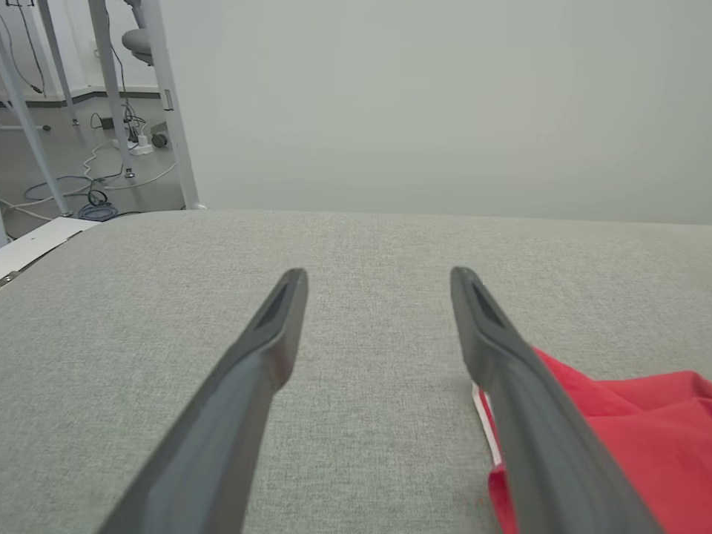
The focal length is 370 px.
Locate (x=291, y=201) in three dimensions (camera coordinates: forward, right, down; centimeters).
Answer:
(71.9, -12.7, -13.1)

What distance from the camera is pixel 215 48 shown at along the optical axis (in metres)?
0.564

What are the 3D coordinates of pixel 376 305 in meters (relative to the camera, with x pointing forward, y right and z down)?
(0.300, 0.017, 0.031)

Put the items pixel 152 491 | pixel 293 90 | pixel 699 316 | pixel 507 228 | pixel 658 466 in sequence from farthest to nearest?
pixel 293 90 > pixel 507 228 > pixel 699 316 > pixel 658 466 > pixel 152 491

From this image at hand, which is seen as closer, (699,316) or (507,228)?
(699,316)

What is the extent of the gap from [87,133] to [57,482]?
8.136 feet

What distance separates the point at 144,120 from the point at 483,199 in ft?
6.832

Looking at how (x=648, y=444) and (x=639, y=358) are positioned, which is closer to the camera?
(x=648, y=444)

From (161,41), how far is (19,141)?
6.644 ft

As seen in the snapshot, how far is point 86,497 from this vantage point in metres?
0.184

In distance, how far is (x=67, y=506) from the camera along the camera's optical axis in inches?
7.09

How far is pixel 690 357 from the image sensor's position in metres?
0.260

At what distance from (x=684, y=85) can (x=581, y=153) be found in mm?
185

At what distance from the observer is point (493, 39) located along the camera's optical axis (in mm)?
536

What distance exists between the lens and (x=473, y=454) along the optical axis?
8.04 inches

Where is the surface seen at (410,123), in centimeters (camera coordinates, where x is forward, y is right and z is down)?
(61.8, 9.4, -25.0)

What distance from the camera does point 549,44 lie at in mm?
535

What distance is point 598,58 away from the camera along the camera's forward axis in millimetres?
542

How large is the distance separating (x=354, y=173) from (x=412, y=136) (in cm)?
12.7

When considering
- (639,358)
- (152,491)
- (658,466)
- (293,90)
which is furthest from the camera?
(293,90)

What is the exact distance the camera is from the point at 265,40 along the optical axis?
55.3 cm

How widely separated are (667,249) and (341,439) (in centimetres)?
43.0

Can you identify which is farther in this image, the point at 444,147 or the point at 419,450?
the point at 444,147
